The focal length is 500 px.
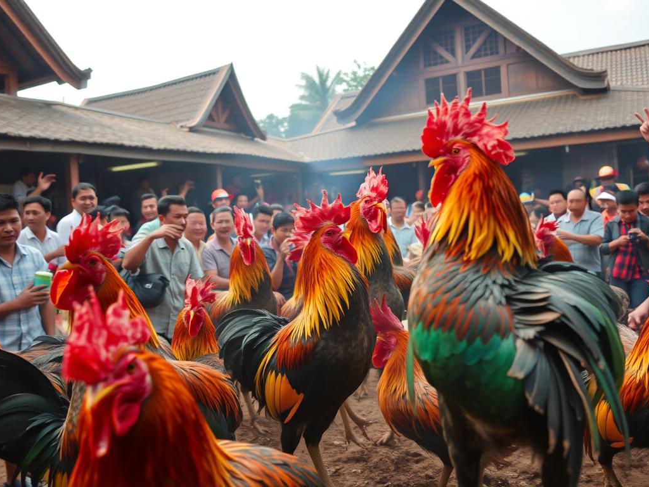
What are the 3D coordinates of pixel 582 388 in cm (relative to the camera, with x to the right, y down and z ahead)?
(84, 47, 165)

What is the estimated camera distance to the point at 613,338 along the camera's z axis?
1.78 meters

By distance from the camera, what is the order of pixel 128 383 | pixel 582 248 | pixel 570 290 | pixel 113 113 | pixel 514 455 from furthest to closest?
pixel 113 113, pixel 582 248, pixel 514 455, pixel 570 290, pixel 128 383

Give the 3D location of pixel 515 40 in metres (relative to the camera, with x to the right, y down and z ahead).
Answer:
(6.25, -6.64, 16.63)

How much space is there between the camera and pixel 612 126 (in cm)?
1325

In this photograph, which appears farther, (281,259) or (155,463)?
(281,259)

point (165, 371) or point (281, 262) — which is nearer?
point (165, 371)

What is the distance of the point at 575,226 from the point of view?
23.1 ft

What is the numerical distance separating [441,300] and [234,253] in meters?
3.56

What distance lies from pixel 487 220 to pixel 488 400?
25.7 inches

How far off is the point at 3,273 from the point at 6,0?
416 inches

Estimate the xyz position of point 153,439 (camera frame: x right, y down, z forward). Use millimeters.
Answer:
(-473, 538, 1361)

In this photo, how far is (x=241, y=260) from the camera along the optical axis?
5.09 metres

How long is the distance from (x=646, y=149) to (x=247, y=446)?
1701cm

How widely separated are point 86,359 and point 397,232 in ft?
25.9

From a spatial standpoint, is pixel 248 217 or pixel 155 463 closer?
pixel 155 463

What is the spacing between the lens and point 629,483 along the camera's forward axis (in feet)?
12.0

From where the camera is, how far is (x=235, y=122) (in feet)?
60.4

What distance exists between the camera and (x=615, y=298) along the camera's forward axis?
206 cm

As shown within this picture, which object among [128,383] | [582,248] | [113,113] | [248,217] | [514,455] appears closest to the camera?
[128,383]

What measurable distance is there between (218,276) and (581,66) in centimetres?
1935

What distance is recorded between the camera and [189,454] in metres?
1.46

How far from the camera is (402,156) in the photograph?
15821mm
